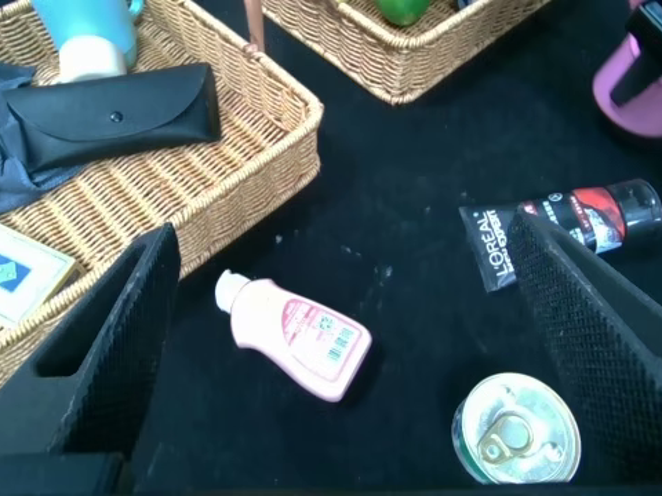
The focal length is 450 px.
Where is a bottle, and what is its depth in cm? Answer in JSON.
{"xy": [308, 338], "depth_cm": 29.0}
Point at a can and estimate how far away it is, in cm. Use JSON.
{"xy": [513, 427], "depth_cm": 25.7}
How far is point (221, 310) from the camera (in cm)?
33.2
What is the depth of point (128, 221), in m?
0.364
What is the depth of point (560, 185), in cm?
38.1
